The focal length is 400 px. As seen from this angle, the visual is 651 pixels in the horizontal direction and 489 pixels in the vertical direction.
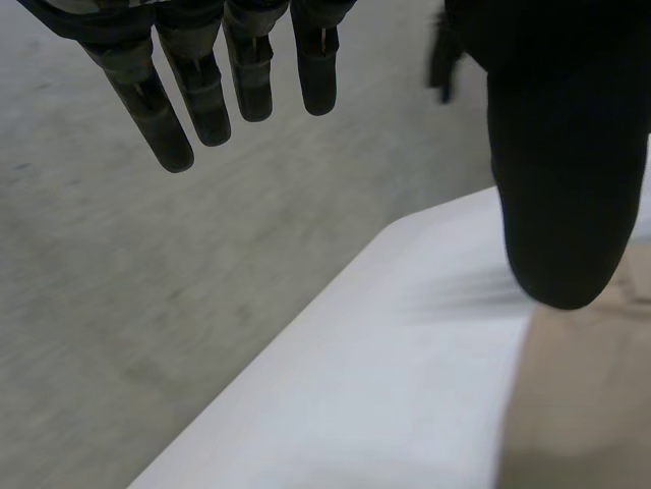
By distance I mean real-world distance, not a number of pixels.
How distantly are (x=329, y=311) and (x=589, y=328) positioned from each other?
16.44 inches

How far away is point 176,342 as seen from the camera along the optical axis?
607 millimetres

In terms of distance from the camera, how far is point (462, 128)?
1278mm

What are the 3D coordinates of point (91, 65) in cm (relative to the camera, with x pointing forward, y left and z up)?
(60.9, 36.3, 28.1)

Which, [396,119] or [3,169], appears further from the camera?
[396,119]

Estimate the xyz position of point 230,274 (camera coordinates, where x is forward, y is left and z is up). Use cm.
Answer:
(68.6, 16.5, -4.6)

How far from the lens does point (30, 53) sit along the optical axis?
0.56 m

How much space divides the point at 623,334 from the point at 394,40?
1065mm

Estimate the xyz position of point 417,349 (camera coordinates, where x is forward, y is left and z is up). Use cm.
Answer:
(42.8, -9.8, -10.9)

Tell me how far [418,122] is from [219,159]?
2.103 ft

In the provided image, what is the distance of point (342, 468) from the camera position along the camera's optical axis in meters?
0.34

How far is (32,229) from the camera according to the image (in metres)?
0.52

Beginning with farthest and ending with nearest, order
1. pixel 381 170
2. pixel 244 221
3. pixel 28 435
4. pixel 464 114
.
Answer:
1. pixel 464 114
2. pixel 381 170
3. pixel 244 221
4. pixel 28 435

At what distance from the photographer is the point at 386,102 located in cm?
104.8

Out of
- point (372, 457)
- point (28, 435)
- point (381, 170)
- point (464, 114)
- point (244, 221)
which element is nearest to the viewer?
point (372, 457)

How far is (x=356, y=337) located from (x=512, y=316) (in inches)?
8.24

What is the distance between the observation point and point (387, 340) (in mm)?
481

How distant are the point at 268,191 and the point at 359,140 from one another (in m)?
0.31

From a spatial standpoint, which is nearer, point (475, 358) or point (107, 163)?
point (475, 358)

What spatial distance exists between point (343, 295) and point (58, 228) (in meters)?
0.44

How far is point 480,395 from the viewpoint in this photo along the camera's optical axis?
0.32m

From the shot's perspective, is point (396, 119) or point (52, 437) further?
point (396, 119)

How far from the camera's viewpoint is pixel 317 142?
87.3 cm
